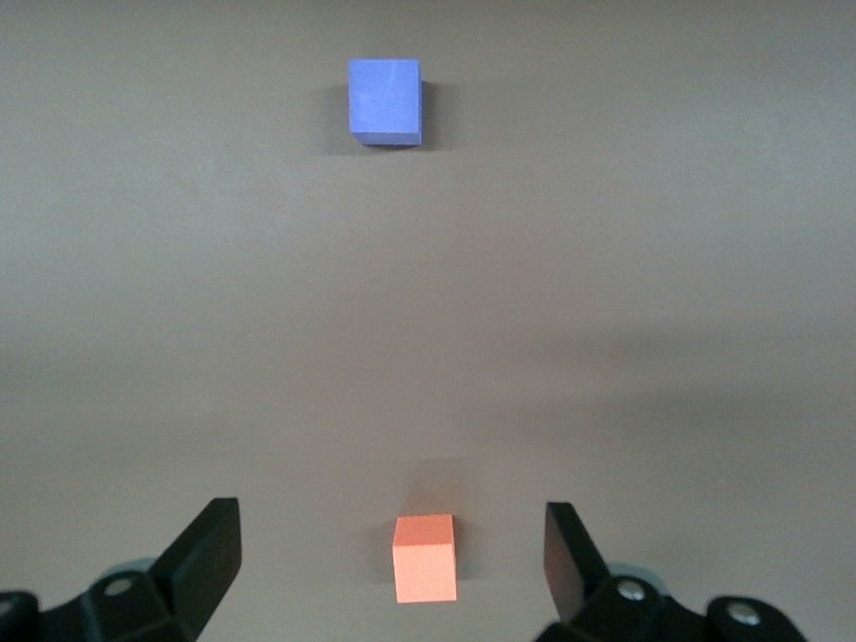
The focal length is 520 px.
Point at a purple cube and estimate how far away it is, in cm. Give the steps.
Location: (385, 102)
Endpoints: (385, 59), (385, 146)
Apparent size = 146 - 59 = 87 px
Actual size ≈ 7.4 cm
Distance from the camera = focal length × actual size / apparent size = 520 × 7.4 / 87 = 44.2 cm
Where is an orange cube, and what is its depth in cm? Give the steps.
Location: (425, 558)
Endpoints: (393, 560), (455, 557)
Apparent size = √((455 - 393)² + (560 - 557)²) = 62 px
Actual size ≈ 6.1 cm
Distance from the camera = focal length × actual size / apparent size = 520 × 6.1 / 62 = 51.2 cm
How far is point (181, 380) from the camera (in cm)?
54.9
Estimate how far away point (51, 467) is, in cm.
56.8
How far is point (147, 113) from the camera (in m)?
0.503
